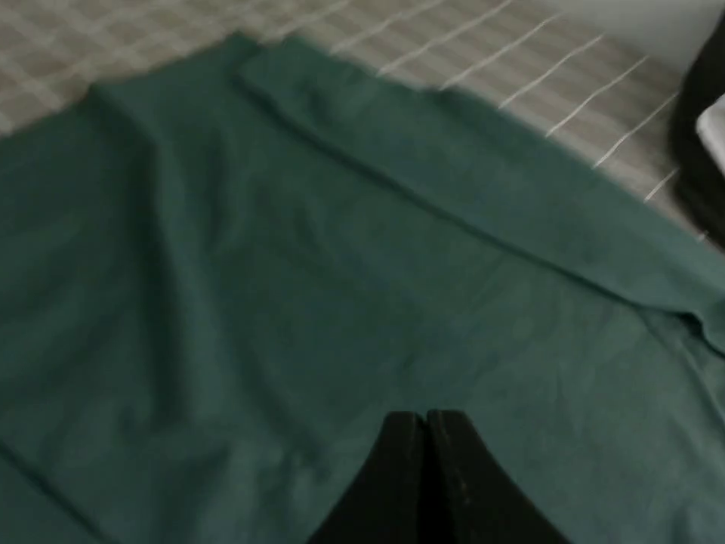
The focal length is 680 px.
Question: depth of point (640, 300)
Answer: Approx. 43.3 cm.

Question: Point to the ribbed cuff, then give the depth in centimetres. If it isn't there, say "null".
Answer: null

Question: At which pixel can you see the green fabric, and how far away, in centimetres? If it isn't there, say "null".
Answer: (284, 265), 42.7 cm

